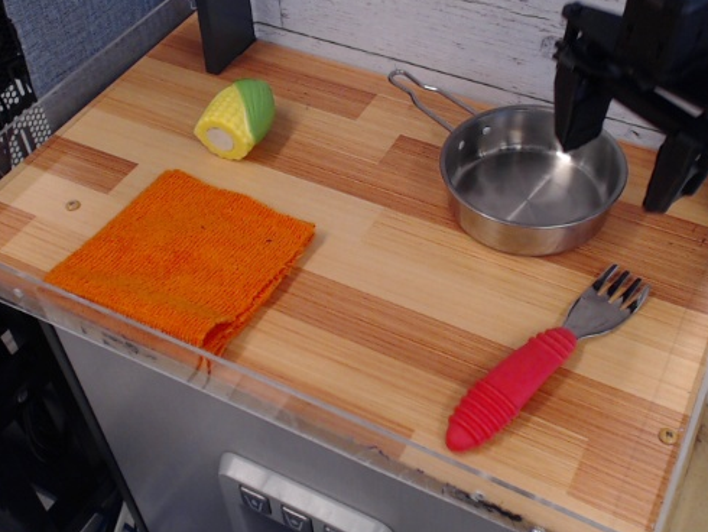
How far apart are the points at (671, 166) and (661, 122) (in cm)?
2.1
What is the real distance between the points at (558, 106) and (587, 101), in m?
0.01
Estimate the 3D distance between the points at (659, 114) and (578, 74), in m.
0.04
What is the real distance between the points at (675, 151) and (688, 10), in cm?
6.0
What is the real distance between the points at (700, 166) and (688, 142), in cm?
1.8
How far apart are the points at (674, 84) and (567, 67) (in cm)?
5.5
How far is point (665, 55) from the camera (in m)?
0.35
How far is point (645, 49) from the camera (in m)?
0.36
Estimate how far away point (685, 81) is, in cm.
36.4
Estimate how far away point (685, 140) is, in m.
0.36
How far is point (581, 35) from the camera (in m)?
0.40
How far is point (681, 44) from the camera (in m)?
0.35
